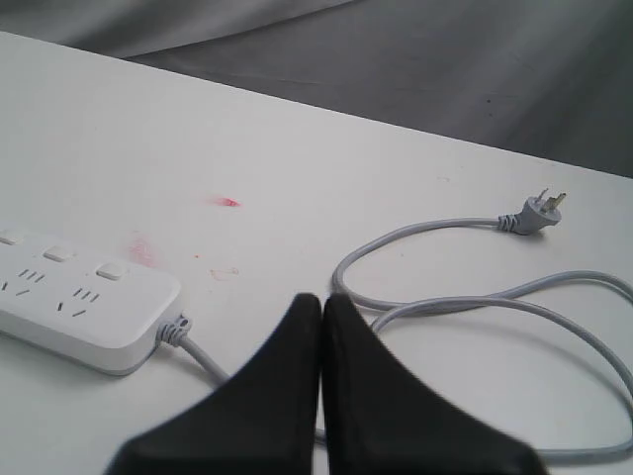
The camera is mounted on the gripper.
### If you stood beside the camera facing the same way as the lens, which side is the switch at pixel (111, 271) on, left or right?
Left.

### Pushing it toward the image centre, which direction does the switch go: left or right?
Right.

